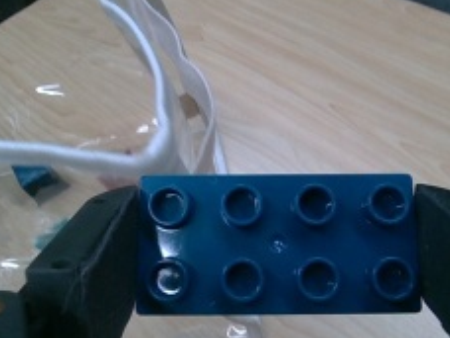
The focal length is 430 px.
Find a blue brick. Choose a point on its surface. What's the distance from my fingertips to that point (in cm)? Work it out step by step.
Where the fingertips would meet: pixel (272, 207), depth ≈ 11.2 cm
Blue brick: pixel (275, 246), depth ≈ 9.4 cm
Ahead = object depth - fingertip depth = 9.4 - 11.2 = -1.8 cm
Right of the fingertips ≈ -0.1 cm
Down from the fingertips ≈ 0.8 cm
Total distance = sqrt(ahead^2 + right^2 + down^2) = sqrt((-1.8)^2 + (-0.1)^2 + 0.8^2) = 2.0 cm
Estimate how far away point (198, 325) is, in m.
0.305
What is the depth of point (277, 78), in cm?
43.6
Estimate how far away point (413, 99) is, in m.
0.399
